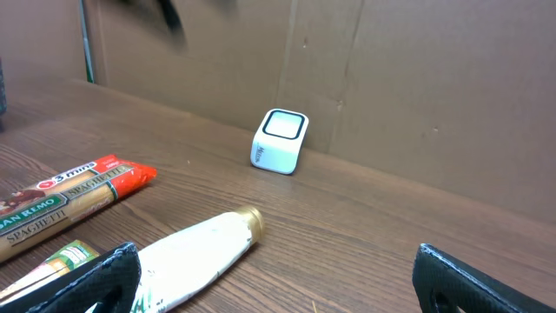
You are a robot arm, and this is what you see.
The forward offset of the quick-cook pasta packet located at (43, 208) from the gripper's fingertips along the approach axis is nineteen centimetres.
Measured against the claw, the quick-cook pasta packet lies left.
